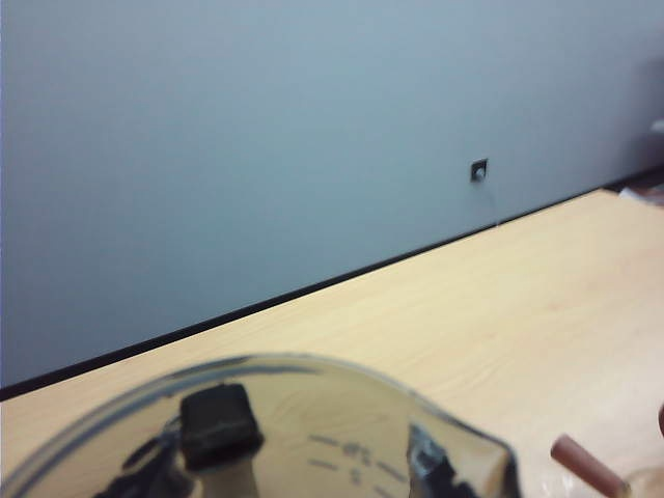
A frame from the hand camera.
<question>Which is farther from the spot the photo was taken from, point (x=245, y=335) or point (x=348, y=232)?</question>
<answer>Of point (x=245, y=335) and point (x=348, y=232), the one with the larger depth is point (x=348, y=232).</answer>
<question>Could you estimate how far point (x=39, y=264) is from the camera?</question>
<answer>Point (x=39, y=264) has a depth from the camera of 141.7 centimeters.</answer>
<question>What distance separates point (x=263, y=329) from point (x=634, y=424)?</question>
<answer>Going straight from point (x=263, y=329) to point (x=634, y=424) covers 36.4 centimeters.</answer>
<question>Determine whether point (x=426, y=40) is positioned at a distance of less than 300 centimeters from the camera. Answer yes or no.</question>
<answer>Yes.</answer>
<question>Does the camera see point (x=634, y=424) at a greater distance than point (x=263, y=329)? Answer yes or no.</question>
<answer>No.</answer>
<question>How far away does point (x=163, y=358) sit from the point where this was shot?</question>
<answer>Point (x=163, y=358) appears at a camera distance of 50.6 centimeters.</answer>
